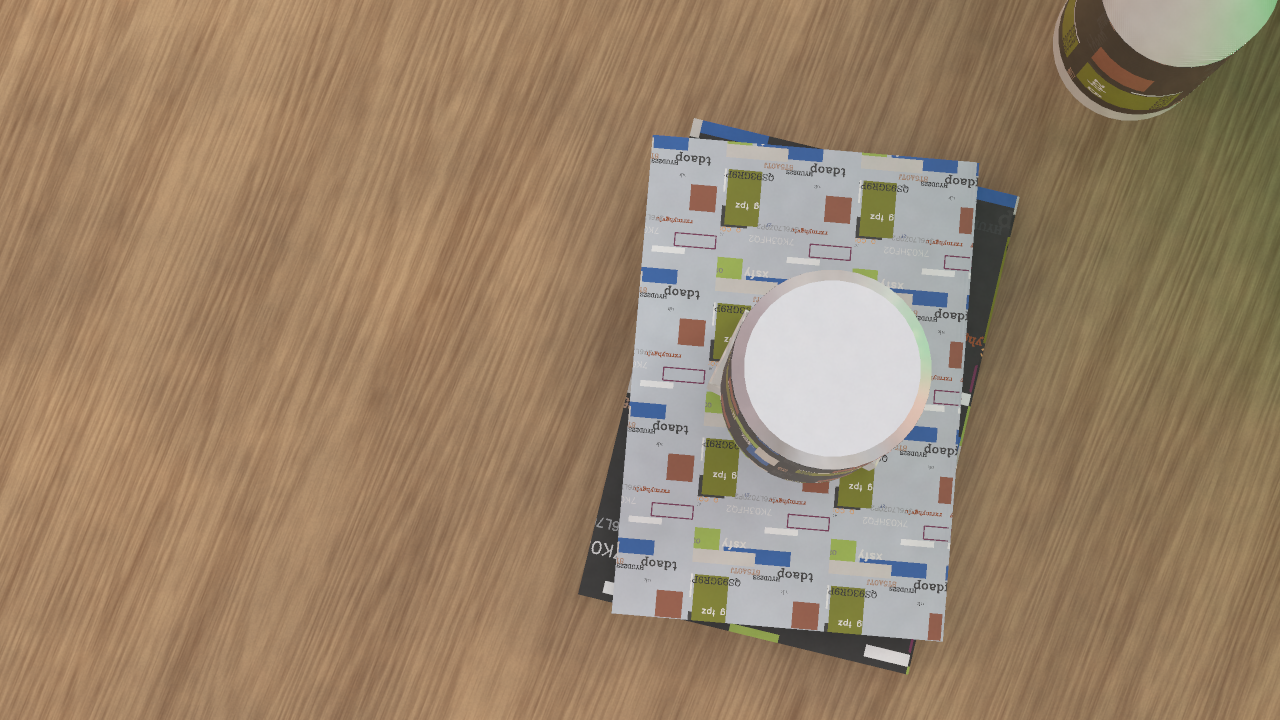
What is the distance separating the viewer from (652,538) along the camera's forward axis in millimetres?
1068

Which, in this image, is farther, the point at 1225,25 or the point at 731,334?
the point at 731,334

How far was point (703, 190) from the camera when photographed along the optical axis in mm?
1079

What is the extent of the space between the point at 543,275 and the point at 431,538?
0.369 feet

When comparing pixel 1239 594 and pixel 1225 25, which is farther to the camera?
pixel 1239 594

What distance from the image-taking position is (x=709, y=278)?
107.6 centimetres

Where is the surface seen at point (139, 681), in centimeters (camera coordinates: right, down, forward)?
(-19.5, 12.5, 109.6)

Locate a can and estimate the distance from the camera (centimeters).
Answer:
(825, 376), 92.0 centimeters

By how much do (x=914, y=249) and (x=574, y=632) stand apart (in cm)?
19.9

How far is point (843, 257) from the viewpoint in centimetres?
107.7

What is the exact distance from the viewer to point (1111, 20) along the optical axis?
100.2cm

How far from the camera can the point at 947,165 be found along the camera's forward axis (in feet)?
3.543

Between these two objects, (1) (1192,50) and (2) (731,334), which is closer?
(1) (1192,50)

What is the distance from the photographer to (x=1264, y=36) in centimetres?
111.8

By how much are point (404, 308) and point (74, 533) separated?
0.156 metres

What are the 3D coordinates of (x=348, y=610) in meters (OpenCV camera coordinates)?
(-0.114, 0.098, 1.098)

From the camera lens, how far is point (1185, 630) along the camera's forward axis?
1.099m
